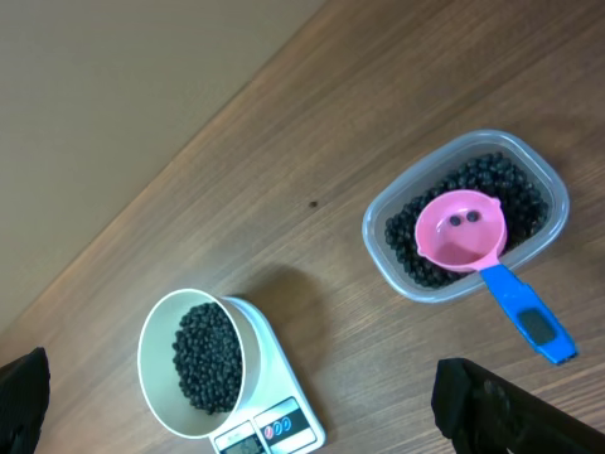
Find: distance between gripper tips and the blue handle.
11.8 inches
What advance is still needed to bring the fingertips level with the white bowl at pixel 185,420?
10.9 inches
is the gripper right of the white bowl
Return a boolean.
true
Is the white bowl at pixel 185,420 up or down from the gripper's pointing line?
down
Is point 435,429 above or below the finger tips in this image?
below
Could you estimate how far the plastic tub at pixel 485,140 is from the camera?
14.1 inches
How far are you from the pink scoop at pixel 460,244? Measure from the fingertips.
13.9 inches
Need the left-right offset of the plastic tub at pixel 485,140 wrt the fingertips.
8.2 inches right
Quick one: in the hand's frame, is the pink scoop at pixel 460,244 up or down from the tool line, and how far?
4.1 inches down
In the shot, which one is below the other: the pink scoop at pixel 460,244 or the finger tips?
the finger tips
